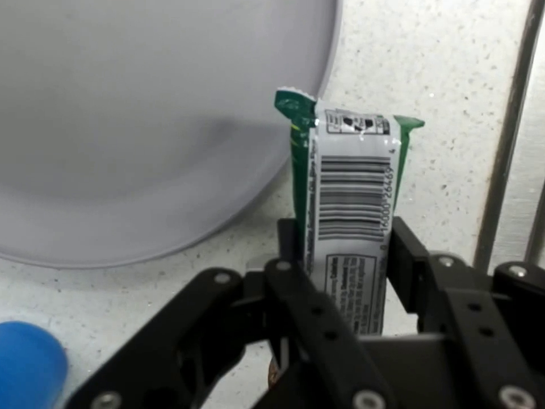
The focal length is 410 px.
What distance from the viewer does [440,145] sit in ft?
0.726

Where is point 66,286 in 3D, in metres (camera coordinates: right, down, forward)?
(-0.122, 0.048, 0.243)

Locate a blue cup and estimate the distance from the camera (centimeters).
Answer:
[0,368], 21.7 centimeters

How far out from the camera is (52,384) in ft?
0.795

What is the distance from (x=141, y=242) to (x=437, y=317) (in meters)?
0.164

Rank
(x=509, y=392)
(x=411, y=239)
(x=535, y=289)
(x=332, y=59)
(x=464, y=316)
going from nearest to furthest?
(x=509, y=392)
(x=464, y=316)
(x=535, y=289)
(x=411, y=239)
(x=332, y=59)

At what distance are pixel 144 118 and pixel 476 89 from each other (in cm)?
17.0

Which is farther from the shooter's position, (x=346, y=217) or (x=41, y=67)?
(x=41, y=67)

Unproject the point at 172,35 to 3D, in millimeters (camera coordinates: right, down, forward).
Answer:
(-48, -81, 198)

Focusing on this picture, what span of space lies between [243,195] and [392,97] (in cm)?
9.1

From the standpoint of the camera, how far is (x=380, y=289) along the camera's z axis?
155 millimetres

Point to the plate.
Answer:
[96,141]

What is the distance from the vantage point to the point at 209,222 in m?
0.219

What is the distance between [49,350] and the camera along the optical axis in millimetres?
245

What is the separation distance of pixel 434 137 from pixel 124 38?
0.540 ft

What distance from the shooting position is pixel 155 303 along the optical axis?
0.812 ft

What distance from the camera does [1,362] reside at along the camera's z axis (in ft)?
0.725

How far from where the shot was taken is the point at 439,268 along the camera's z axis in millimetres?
121

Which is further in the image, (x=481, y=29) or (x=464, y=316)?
(x=481, y=29)
